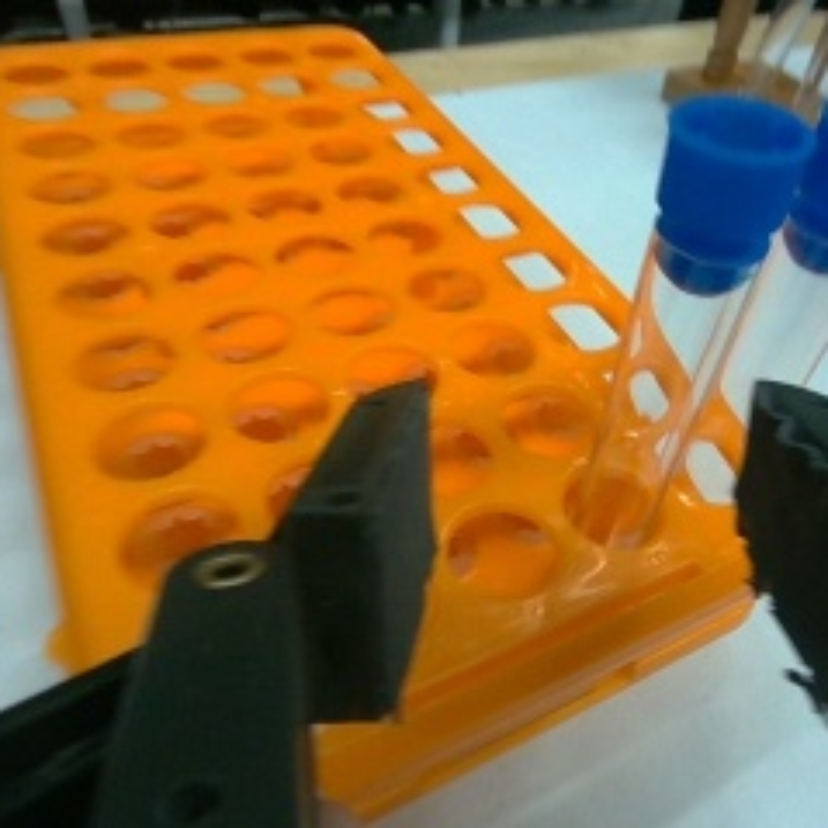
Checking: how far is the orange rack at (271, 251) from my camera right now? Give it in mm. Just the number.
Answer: 173
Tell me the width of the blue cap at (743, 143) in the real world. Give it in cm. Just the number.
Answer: 1.5
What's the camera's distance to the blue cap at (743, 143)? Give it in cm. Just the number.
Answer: 8.6
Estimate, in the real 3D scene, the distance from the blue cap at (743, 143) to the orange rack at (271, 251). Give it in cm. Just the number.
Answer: 12.0
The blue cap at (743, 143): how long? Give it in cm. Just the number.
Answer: 2.2
